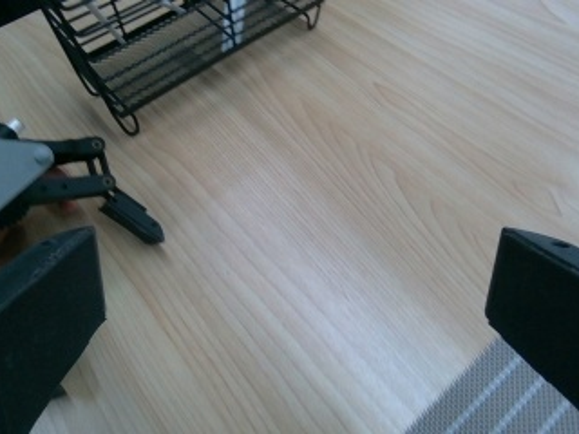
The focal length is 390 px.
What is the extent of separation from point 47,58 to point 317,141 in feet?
0.902

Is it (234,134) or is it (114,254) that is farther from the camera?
(234,134)

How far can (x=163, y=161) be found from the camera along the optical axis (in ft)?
0.929

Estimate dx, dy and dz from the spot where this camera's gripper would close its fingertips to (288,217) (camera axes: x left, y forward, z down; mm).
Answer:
(1, 142, -6)

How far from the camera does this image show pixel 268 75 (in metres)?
0.327

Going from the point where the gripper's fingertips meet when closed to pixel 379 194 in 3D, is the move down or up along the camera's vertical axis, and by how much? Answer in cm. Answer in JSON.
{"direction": "up", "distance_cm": 2.1}

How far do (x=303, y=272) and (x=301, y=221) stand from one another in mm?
35

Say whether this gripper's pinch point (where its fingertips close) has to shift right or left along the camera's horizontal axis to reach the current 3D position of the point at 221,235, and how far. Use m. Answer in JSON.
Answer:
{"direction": "left", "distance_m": 0.043}

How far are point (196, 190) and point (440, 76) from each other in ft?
0.689

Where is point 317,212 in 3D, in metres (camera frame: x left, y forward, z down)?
(-0.018, 0.256, -0.003)

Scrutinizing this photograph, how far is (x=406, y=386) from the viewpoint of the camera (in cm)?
20.2

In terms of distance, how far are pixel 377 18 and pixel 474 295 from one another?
262 mm

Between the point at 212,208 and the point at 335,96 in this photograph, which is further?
the point at 335,96

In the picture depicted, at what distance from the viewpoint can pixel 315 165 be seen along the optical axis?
0.904 ft

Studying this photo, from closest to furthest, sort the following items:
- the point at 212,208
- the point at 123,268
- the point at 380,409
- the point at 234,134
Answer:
the point at 380,409 → the point at 123,268 → the point at 212,208 → the point at 234,134

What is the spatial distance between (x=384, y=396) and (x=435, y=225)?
106 mm

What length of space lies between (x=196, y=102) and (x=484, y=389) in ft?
0.892

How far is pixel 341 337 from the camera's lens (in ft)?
0.706

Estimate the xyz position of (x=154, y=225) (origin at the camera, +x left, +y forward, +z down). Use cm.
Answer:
(8.1, 23.2, 0.5)

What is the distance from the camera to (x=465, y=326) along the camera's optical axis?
0.712 ft

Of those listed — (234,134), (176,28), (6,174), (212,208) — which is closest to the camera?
(6,174)

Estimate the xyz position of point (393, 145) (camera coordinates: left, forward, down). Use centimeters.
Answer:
(-7.2, 28.2, -5.0)

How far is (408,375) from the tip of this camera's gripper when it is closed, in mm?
133

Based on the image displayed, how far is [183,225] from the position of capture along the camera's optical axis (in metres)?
0.255

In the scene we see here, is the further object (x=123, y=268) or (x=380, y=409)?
(x=123, y=268)

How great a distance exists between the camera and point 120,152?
0.290 meters

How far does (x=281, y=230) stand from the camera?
0.820 feet
